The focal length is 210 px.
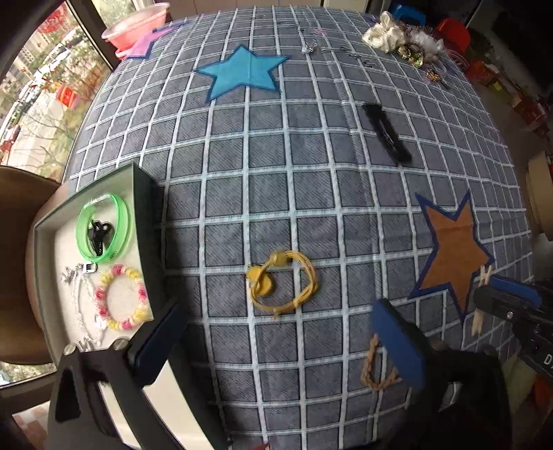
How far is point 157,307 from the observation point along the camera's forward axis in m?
0.141

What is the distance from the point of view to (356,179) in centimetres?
18.3

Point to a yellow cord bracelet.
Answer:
(282, 282)

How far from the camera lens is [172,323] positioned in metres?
0.084

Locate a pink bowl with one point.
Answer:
[138,24]

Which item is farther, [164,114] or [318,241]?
[164,114]

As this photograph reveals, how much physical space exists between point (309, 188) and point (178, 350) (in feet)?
0.594

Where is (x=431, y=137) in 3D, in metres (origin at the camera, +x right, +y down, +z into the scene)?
(0.191, -0.123, 0.196)

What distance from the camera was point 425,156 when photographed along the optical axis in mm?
191

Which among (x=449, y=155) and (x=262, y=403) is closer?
(x=262, y=403)

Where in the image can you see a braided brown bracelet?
[374, 367]

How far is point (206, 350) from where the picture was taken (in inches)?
6.29

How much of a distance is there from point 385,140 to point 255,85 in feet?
0.521

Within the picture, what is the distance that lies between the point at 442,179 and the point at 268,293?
228mm

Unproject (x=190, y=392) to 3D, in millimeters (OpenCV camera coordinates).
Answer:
(-73, 129, 132)

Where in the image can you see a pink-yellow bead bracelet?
(121, 297)

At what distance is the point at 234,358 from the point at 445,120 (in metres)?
0.394

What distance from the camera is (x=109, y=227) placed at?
0.547 ft

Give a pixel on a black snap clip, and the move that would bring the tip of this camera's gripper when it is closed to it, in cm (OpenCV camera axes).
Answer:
[386,131], offset (11.7, -14.8, 5.9)

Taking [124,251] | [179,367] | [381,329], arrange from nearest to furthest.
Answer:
[381,329] < [179,367] < [124,251]

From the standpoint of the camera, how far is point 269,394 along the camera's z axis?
0.502 ft

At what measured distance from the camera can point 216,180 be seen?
7.22 inches

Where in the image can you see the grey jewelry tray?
[145, 221]
